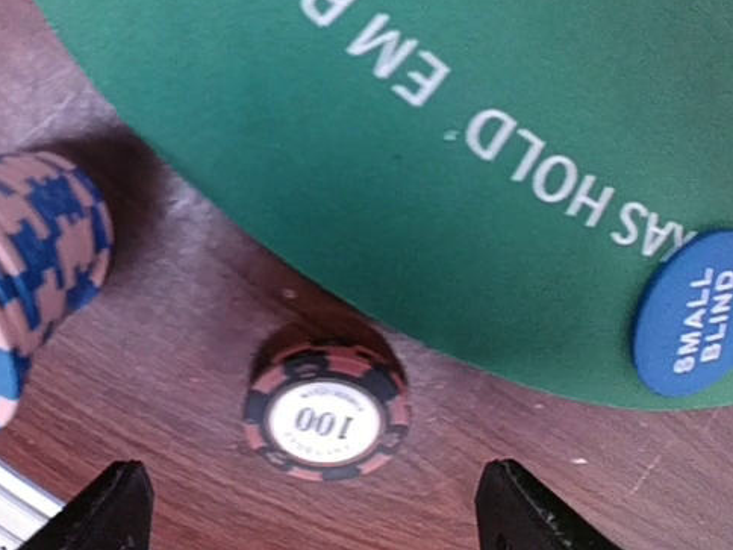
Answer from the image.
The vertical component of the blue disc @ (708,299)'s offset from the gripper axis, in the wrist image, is 1.0 inches up.
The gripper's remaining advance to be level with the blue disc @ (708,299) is 1.0 inches.
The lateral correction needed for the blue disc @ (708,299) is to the right.
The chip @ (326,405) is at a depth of 4.5 inches.
